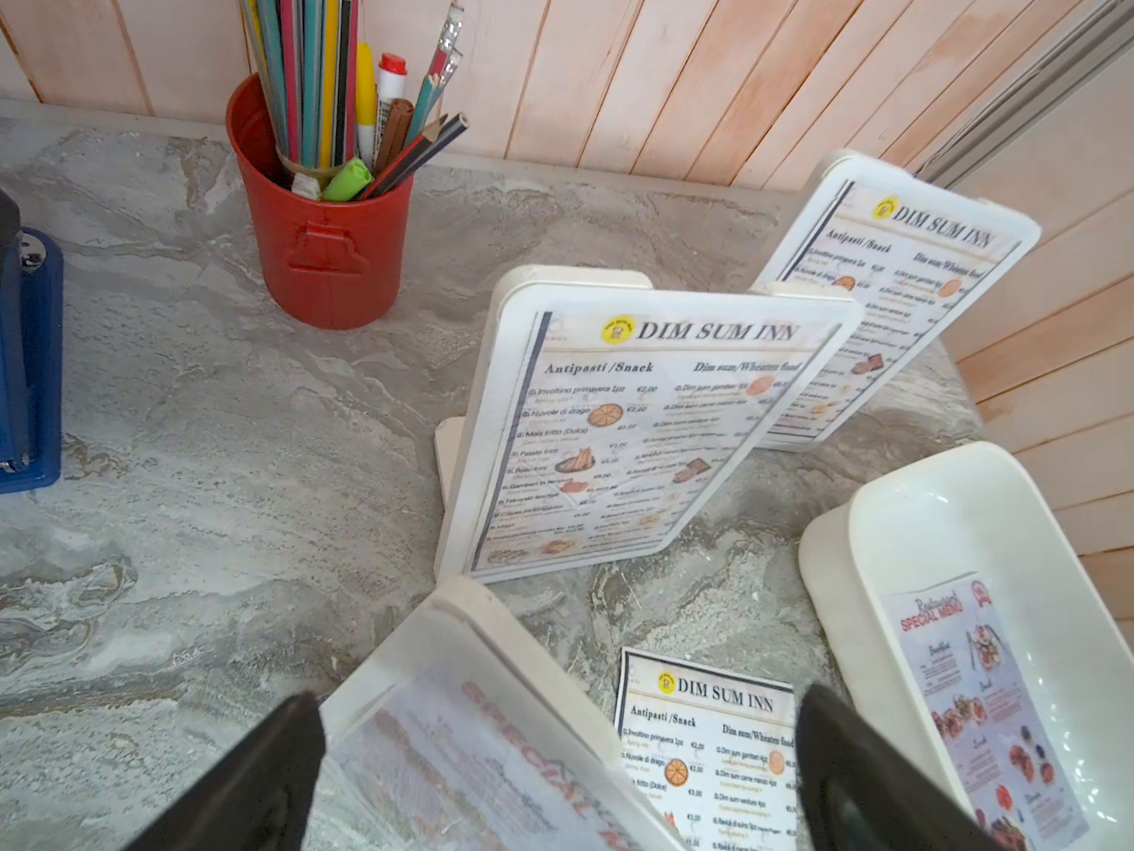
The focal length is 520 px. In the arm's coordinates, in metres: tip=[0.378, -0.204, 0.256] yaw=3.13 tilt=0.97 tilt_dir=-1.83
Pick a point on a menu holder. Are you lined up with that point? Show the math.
Menu holder: at (510, 635)
Going straight down, the gripper lands at: (509, 705)
Gap right in the image ≈ -0.001 m
Gap up in the image ≈ 0.014 m
Image right, in the arm's axes = (cos(yaw), sin(yaw)) = (cos(3.13), sin(3.13)) = (-1.000, 0.012)
Image up, in the arm's axes = (-sin(yaw), cos(yaw)) = (-0.012, -1.000)
Move = gap right * image right + gap up * image up = -0.001 * (-1.000, 0.012) + 0.014 * (-0.012, -1.000) = (0.001, -0.014) m
New position = tip + move = (0.378, -0.204) + (0.001, -0.014) = (0.379, -0.218) m
Length of the move = sqrt(0.001^2 + (-0.014)^2) = 0.014 m
Lined up (within 0.02 m)? 0.014 < 0.02, so yes
